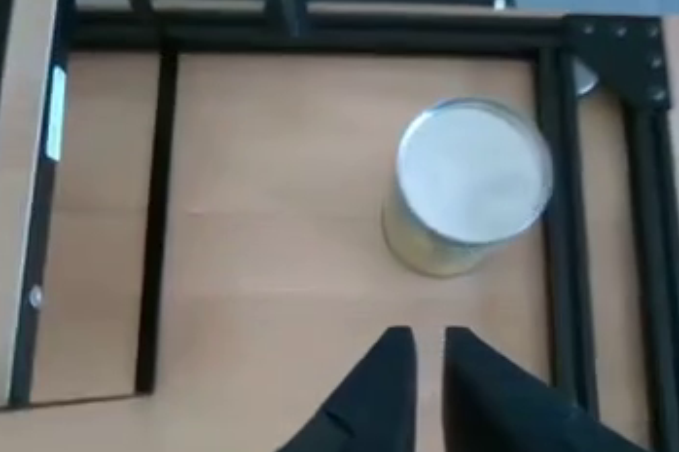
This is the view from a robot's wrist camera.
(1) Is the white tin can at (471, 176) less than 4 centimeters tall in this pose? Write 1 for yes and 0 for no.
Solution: 0
